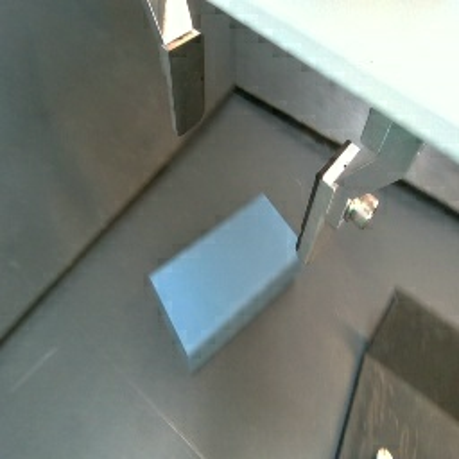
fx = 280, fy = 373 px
real length of the block at 214,287? It's about 100 mm long.
